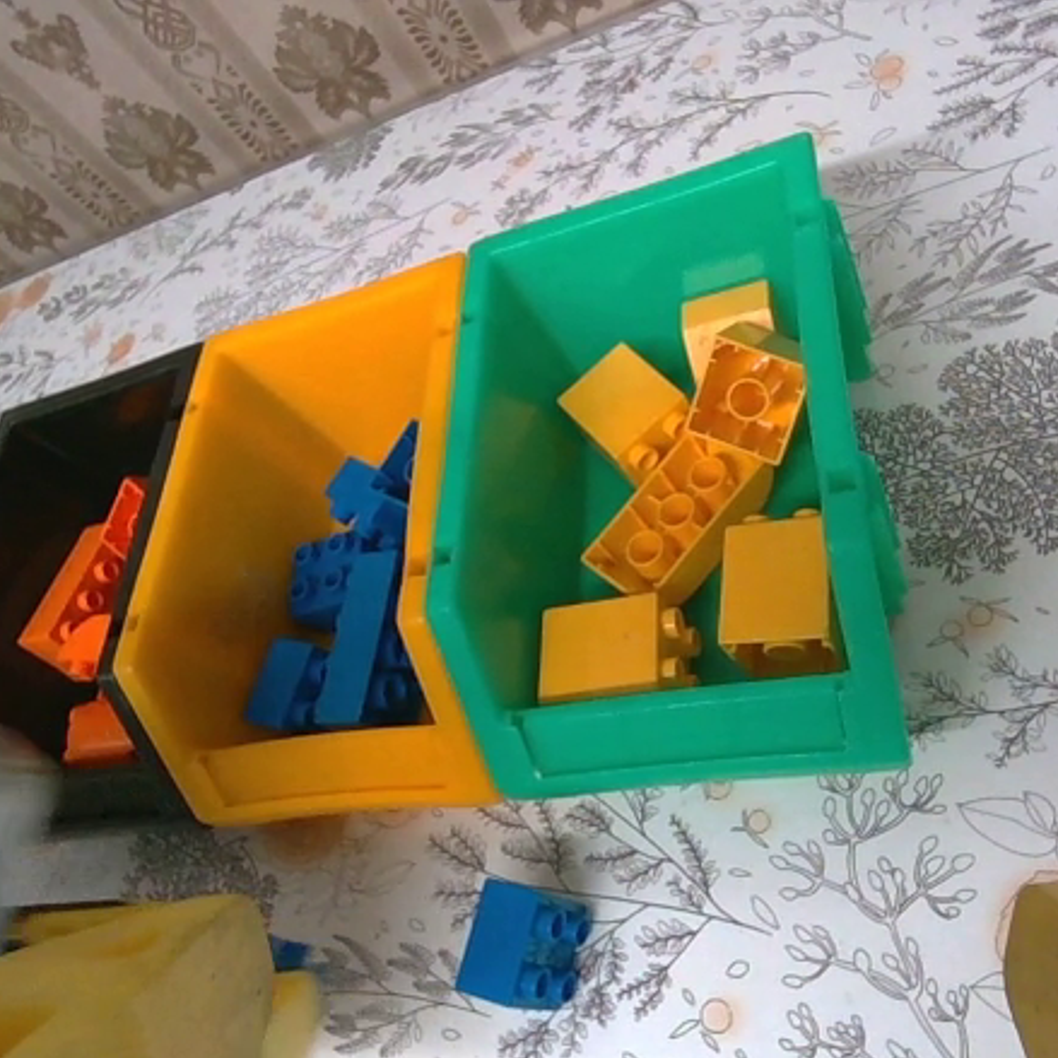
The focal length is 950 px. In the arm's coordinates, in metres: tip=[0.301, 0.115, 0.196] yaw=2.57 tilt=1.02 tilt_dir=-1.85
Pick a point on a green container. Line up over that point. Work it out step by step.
Green container: pixel (562, 287)
Going straight down, the gripper lands at: (934, 1031)
Gap right in the picture ≈ -0.076 m
Gap up in the picture ≈ 0.232 m
Picture right, in the arm's axes = (cos(yaw), sin(yaw)) = (cos(2.57), sin(2.57)) = (-0.841, 0.541)
Picture up, in the arm's axes = (-sin(yaw), cos(yaw)) = (-0.541, -0.841)
Move = gap right * picture right + gap up * picture up = -0.076 * (-0.841, 0.541) + 0.232 * (-0.541, -0.841) = (-0.062, -0.236) m
Goal = tip + move = (0.301, 0.115) + (-0.062, -0.236) = (0.239, -0.121) m
Length of the move = sqrt((-0.062)^2 + (-0.236)^2) = 0.244 m
Already lined up (within 0.02 m)? 0.244 >= 0.02, so no
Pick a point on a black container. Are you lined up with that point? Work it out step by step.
Black container: pixel (66, 449)
Going straight down, the gripper lands at: (934, 1031)
Gap right in the picture ≈ -0.327 m
Gap up in the picture ≈ 0.244 m
Picture right, in the arm's axes = (cos(yaw), sin(yaw)) = (cos(2.57), sin(2.57)) = (-0.841, 0.541)
Picture up, in the arm's axes = (-sin(yaw), cos(yaw)) = (-0.541, -0.841)
Move = gap right * picture right + gap up * picture up = -0.327 * (-0.841, 0.541) + 0.244 * (-0.541, -0.841) = (0.143, -0.382) m
Goal = tip + move = (0.301, 0.115) + (0.143, -0.382) = (0.444, -0.267) m
Length of the move = sqrt(0.143^2 + (-0.382)^2) = 0.408 m
Lined up (within 0.02 m)? 0.408 >= 0.02, so no
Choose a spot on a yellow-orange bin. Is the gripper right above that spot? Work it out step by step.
Yellow-orange bin: pixel (307, 389)
Going straight down, the gripper lands at: (934, 1031)
Gap right in the picture ≈ -0.195 m
Gap up in the picture ≈ 0.236 m
Picture right, in the arm's axes = (cos(yaw), sin(yaw)) = (cos(2.57), sin(2.57)) = (-0.841, 0.541)
Picture up, in the arm's axes = (-sin(yaw), cos(yaw)) = (-0.541, -0.841)
Move = gap right * picture right + gap up * picture up = -0.195 * (-0.841, 0.541) + 0.236 * (-0.541, -0.841) = (0.036, -0.304) m
Goal = tip + move = (0.301, 0.115) + (0.036, -0.304) = (0.337, -0.189) m
Length of the move = sqrt(0.036^2 + (-0.304)^2) = 0.306 m
Lined up (within 0.02 m)? 0.306 >= 0.02, so no
